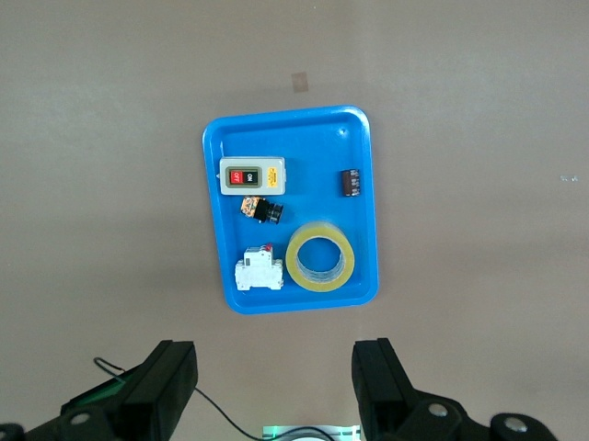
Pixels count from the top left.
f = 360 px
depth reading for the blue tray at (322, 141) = 58.9 cm
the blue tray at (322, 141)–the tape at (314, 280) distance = 23.1 cm
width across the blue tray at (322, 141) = 26.4 cm
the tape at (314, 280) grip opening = 10.9 cm
